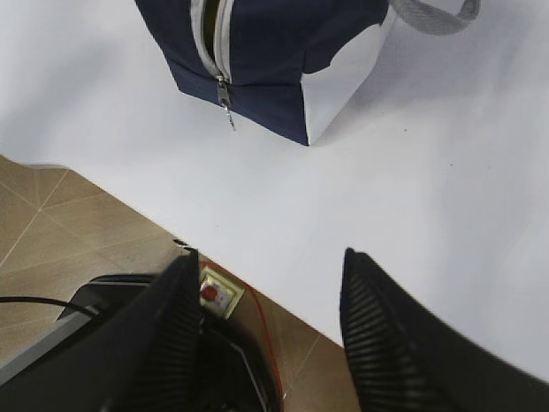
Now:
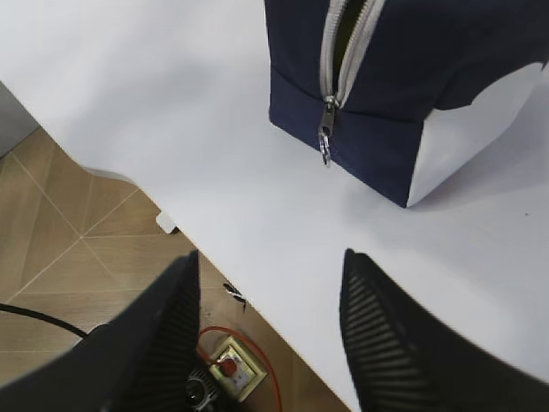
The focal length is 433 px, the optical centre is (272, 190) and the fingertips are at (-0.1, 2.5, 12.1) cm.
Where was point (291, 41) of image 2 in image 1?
[171, 37]
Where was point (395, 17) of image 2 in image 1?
[243, 17]
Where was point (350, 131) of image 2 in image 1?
[244, 98]
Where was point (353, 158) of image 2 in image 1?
[255, 117]
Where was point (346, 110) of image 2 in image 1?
[235, 85]
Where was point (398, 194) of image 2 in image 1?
[298, 137]
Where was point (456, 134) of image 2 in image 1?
[329, 87]
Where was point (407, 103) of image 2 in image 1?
[281, 72]
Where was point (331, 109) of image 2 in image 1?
[222, 85]
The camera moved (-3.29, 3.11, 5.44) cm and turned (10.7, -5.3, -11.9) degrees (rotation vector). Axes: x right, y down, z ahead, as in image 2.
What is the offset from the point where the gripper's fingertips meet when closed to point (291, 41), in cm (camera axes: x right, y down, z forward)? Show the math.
Same point in image 1: (171, 37)
Lens distortion: small
Without the rotation = (171, 37) rotated by (-10.7, 5.3, 11.9) degrees = (240, 112)
Disparity in y = 112 - 41 = 71 px
Pixels from centre = 112 - 190 = -78 px
Depth = (focal length * move down - pixels from centre * move ahead) / disparity = (433 * 3.11 - (-78) * 5.44) / 71 = (1346.63 - (-424.32)) / 71 = 1770.95 / 71 = 24.9 cm
Right of the camera = (x - centre x) * depth / focal length = (291 - 272) * 24.9 / 433 = 1.1 cm
Down from the camera = (y - centre y) * depth / focal length = (41 - 190) * 24.9 / 433 = -8.6 cm
Offset = (right, down, depth) - fingertips = (1.1, -8.6, 24.9) - (-0.1, 2.5, 12.1) = (1.2, -11.1, 12.8) cm
Between the fingers? no
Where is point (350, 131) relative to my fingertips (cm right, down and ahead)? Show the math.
Same point in image 1: (244, 98)
Lens distortion: small
Without the rotation = (244, 98) rotated by (-10.7, 5.3, 11.9) degrees = (295, 180)
Disparity in x = 295 - 350 = -55 px
Pixels from centre = 295 - 272 = 23 px
Depth = (focal length * move right - pixels from centre * move ahead) / disparity = (433 * (-3.29) - 23 * 5.44) / (-55) = (-1424.57 - 125.12) / (-55) = -1549.69 / (-55) = 28.2 cm
Right of the camera = (x - centre x) * depth / focal length = (350 - 272) * 28.2 / 433 = 5.1 cm
Down from the camera = (y - centre y) * depth / focal length = (131 - 190) * 28.2 / 433 = -3.8 cm
Offset = (right, down, depth) - fingertips = (5.1, -3.8, 28.2) - (-0.1, 2.5, 12.1) = (5.2, -6.3, 16.1) cm
Between the fingers? no
